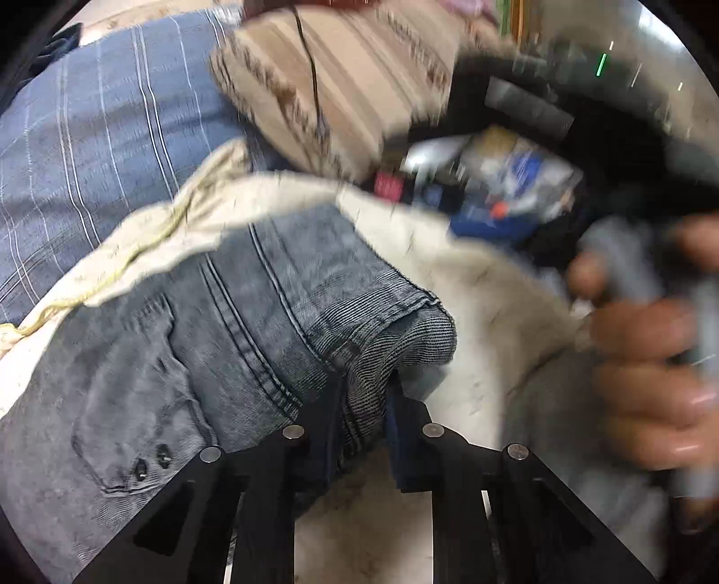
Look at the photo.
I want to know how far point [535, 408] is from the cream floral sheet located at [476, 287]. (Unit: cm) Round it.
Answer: Roughly 12 centimeters
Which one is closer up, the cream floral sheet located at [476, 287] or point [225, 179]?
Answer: The cream floral sheet located at [476, 287]
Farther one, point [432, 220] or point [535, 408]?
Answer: Point [432, 220]
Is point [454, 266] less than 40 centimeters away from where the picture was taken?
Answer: Yes
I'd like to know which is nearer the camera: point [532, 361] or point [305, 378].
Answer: Point [305, 378]
